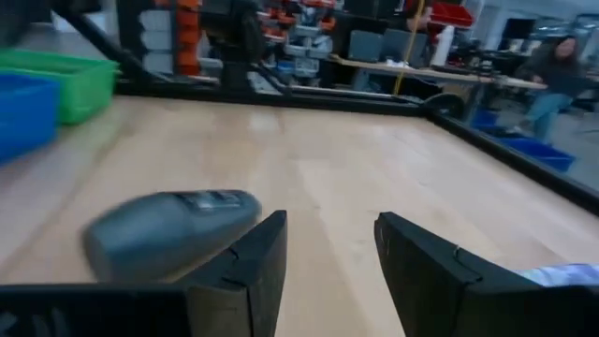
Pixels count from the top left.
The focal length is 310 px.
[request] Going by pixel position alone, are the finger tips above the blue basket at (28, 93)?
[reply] no
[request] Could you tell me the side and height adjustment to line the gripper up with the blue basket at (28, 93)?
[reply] left by 24.4 centimetres, up by 2.7 centimetres
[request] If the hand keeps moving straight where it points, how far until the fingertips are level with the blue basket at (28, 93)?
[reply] roughly 16.9 centimetres
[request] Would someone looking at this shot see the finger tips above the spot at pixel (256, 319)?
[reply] yes
